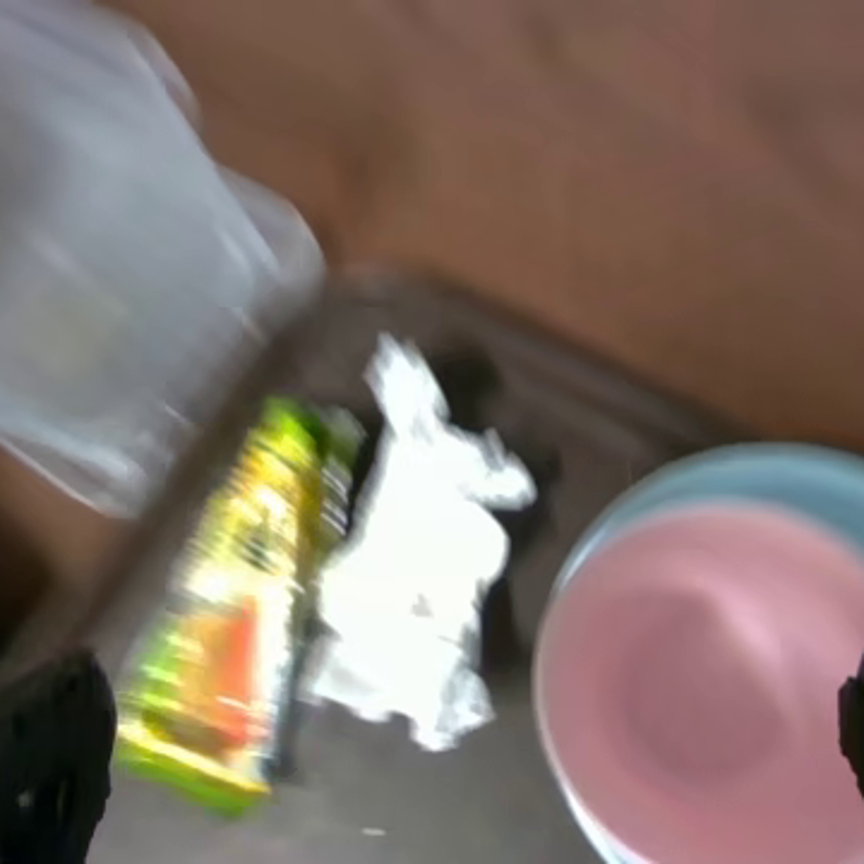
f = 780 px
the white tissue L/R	left
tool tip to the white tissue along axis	134 mm
